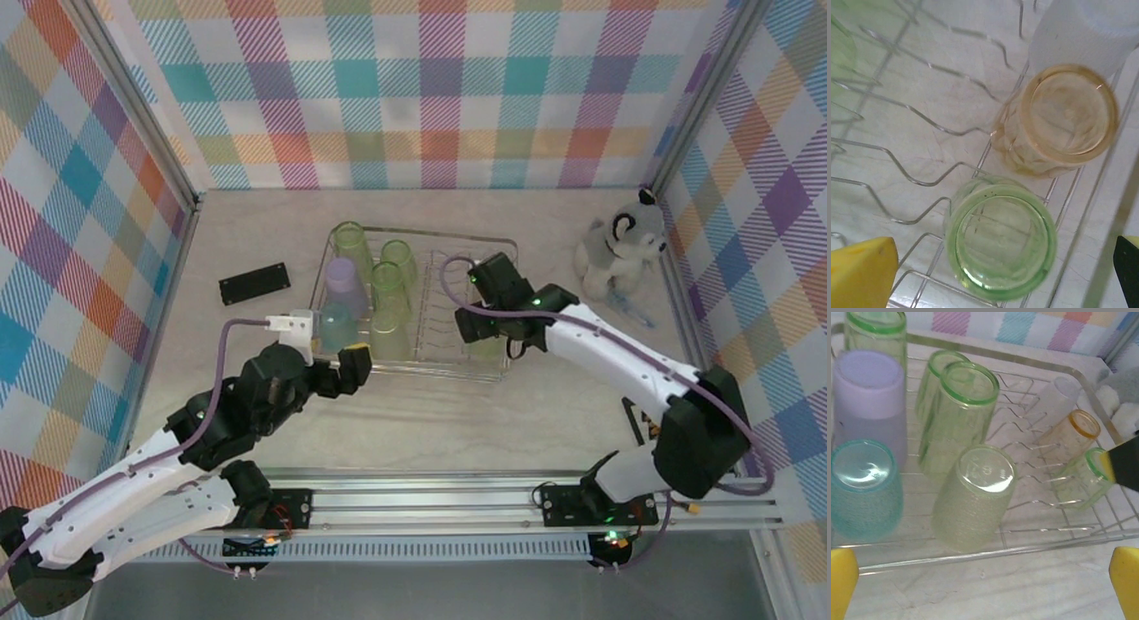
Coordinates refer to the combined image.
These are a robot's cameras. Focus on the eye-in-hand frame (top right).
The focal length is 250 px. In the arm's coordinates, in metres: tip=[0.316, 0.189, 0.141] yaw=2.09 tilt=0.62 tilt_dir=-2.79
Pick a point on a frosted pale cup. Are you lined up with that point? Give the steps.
Frosted pale cup: pixel (1089, 29)
Where the gripper would land, going straight down: (988, 217)
Error right in the picture: about 0.052 m
Error up in the picture: about 0.113 m
Picture right, in the arm's axes = (cos(yaw), sin(yaw)) = (cos(2.09), sin(2.09)) = (-0.496, 0.868)
Picture up, in the arm's axes = (-sin(yaw), cos(yaw)) = (-0.868, -0.496)
Move = error right * picture right + error up * picture up = 0.052 * (-0.496, 0.868) + 0.113 * (-0.868, -0.496) = (-0.124, -0.011) m
Goal = tip + move = (0.316, 0.189) + (-0.124, -0.011) = (0.192, 0.178) m
Distance to move = sqrt((-0.124)^2 + (-0.011)^2) = 0.124 m
Lined up (within 0.02 m)? 0.124 >= 0.02, so no
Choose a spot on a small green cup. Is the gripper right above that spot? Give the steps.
Small green cup: pixel (1000, 237)
Where the gripper would land, going straight down: (988, 217)
Error right in the picture: about 0.011 m
Error up in the picture: about -0.018 m
Picture right, in the arm's axes = (cos(yaw), sin(yaw)) = (cos(2.09), sin(2.09)) = (-0.496, 0.868)
Picture up, in the arm's axes = (-sin(yaw), cos(yaw)) = (-0.868, -0.496)
Move = error right * picture right + error up * picture up = 0.011 * (-0.496, 0.868) + (-0.018) * (-0.868, -0.496) = (0.010, 0.018) m
Goal = tip + move = (0.316, 0.189) + (0.010, 0.018) = (0.326, 0.207) m
Distance to move = sqrt(0.010^2 + 0.018^2) = 0.021 m
Lined up (within 0.02 m)? 0.021 >= 0.02, so no
